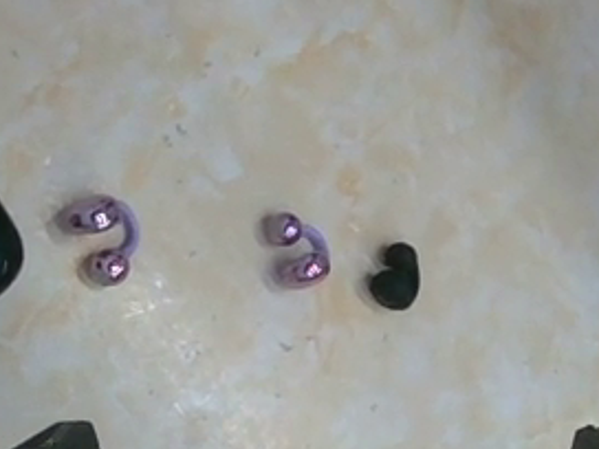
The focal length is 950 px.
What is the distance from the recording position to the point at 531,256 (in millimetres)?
432

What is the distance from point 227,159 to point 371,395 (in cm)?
10.7

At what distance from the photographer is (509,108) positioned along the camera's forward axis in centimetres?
43.9

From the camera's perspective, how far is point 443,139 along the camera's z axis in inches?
16.33

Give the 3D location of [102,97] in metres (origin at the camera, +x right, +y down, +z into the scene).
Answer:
(-0.067, -0.043, 0.336)

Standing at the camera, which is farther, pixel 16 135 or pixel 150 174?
pixel 150 174

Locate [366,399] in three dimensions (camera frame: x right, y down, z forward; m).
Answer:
(0.027, 0.069, 0.371)

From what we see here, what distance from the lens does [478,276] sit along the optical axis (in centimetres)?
41.2

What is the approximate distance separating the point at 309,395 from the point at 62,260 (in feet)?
0.35

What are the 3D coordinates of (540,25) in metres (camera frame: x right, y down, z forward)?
(0.114, -0.093, 0.458)

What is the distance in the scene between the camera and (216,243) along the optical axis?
34.9cm

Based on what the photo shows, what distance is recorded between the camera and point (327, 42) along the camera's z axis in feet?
1.28

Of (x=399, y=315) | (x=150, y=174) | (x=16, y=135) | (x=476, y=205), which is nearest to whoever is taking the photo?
(x=16, y=135)

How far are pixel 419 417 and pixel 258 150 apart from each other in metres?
0.12

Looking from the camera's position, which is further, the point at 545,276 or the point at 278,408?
the point at 545,276

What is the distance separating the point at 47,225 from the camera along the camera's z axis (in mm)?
317

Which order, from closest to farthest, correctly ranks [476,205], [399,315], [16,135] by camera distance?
[16,135]
[399,315]
[476,205]

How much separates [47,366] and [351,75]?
17.1 cm

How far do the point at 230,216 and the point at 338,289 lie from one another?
0.05 meters

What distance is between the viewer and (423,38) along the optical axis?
41.8cm

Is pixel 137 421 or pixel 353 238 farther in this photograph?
pixel 353 238

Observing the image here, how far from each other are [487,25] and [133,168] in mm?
190

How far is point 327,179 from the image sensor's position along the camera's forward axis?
0.38m
